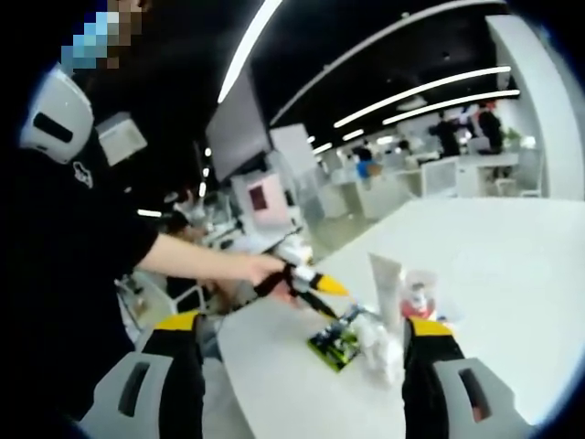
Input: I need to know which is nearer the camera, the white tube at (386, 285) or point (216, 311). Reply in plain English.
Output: Comparing the white tube at (386, 285) and point (216, 311), the smaller distance from the camera belongs to the white tube at (386, 285).
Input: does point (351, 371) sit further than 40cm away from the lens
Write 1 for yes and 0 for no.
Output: 0
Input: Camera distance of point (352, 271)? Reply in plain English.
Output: The photo places point (352, 271) at a depth of 57.7cm.
